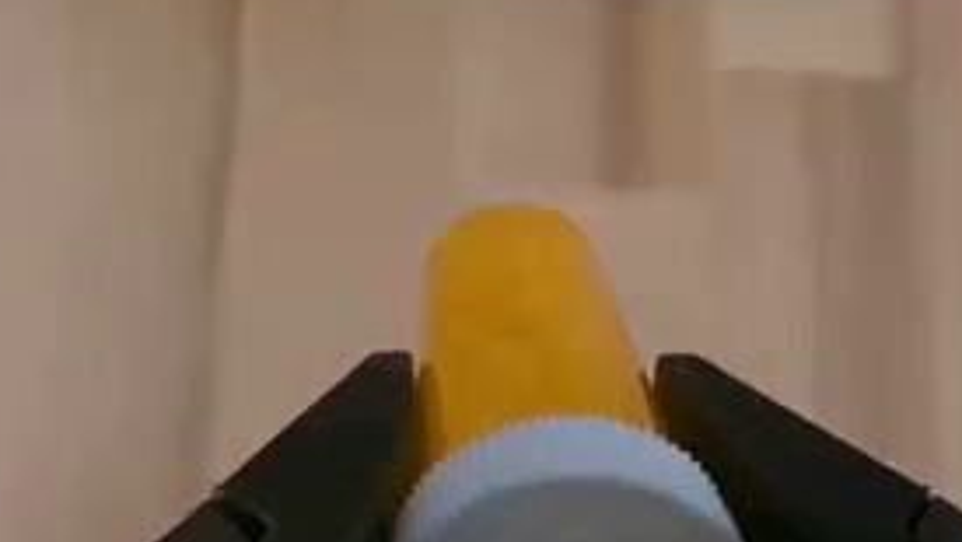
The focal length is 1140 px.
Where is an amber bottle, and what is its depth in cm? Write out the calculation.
Location: (547, 484)
Edges: (419, 478), (732, 519)
Span in pixels = sqrt((732 - 419)**2 + (519 - 478)**2) = 316 px
Physical span ~ 2.1 cm
Distance = focal length * physical span / span in pixels = 1140 * 2.1 / 316 = 7.6 cm
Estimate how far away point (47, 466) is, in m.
0.20
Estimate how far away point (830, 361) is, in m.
0.22
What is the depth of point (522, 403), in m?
0.09
